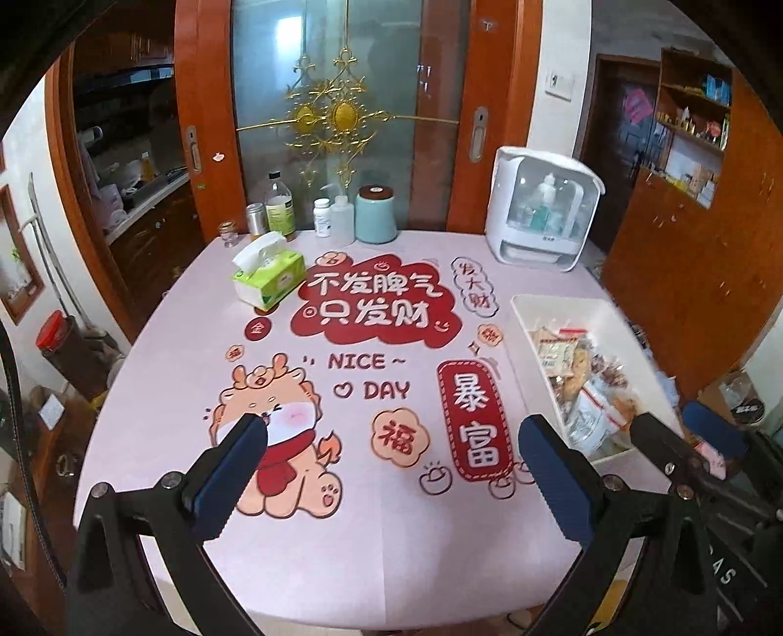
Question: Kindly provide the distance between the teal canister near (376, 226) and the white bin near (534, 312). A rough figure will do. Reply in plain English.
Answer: The 3D distance between the teal canister near (376, 226) and the white bin near (534, 312) comes to 44 centimetres.

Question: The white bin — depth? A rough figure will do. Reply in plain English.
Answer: From where the picture was taken, the white bin is about 52 centimetres away.

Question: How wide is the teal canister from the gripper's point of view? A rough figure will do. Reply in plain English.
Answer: The true width of the teal canister is 10 centimetres.

